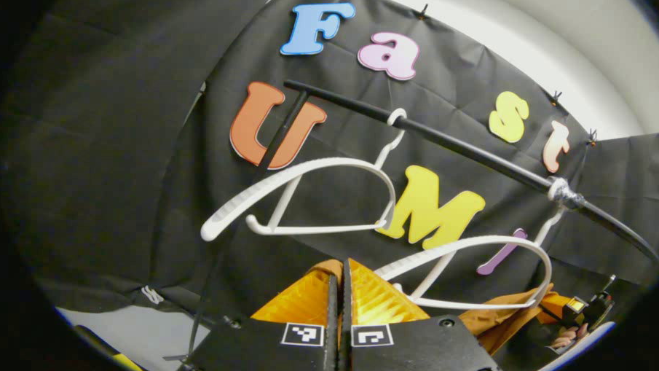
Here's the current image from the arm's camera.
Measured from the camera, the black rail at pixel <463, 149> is 20.9 centimeters away.
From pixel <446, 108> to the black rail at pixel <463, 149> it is 55.0 centimeters.
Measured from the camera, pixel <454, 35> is 61.8 centimeters away.
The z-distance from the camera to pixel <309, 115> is 65.7 centimeters.
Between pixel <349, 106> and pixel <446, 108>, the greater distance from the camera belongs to pixel <446, 108>.
